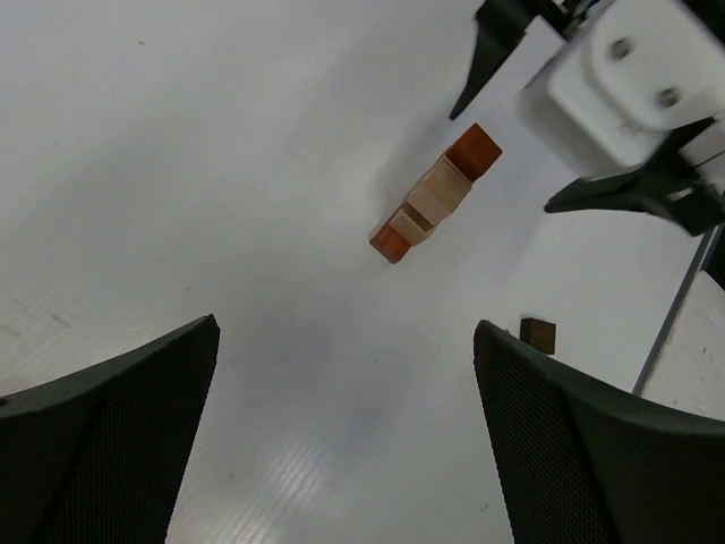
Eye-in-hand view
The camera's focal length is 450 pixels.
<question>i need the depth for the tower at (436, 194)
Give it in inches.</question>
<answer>12 inches.</answer>
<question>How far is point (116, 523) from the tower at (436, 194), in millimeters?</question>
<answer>268 millimeters.</answer>
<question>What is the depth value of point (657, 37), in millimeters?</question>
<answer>123 millimeters.</answer>
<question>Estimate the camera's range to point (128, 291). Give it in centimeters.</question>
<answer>32 centimeters.</answer>
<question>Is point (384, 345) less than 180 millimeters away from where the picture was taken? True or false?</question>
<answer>False.</answer>
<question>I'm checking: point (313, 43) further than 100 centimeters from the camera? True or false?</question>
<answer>False.</answer>
